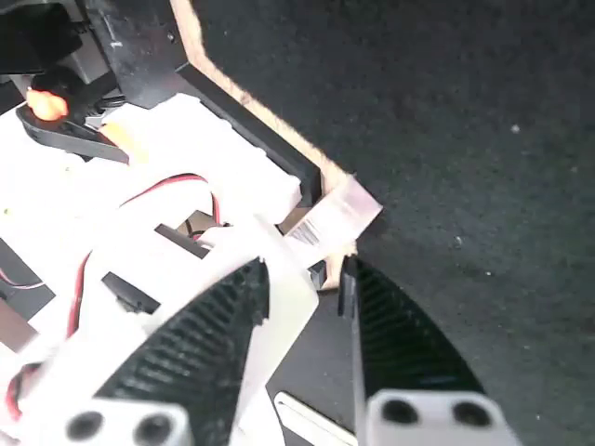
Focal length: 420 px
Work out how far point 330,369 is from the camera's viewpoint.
Roughly 0.26 metres.
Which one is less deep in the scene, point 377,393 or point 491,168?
Point 377,393.
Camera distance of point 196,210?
Roughly 0.17 metres.
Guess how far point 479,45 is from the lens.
Roughly 0.09 metres.
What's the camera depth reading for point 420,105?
Roughly 0.10 metres.
